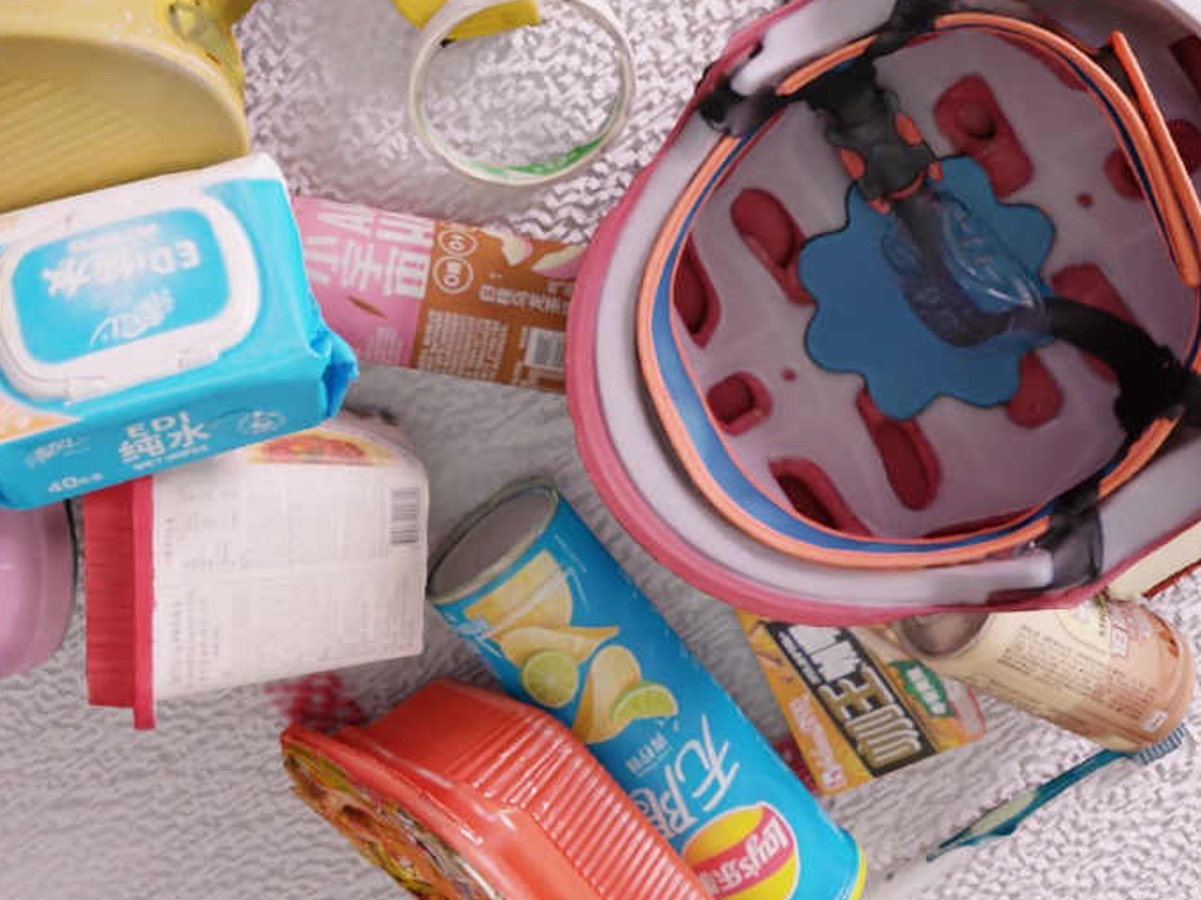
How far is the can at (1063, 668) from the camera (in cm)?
63.9
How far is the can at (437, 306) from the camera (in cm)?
61.7
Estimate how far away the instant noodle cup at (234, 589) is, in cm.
61.9
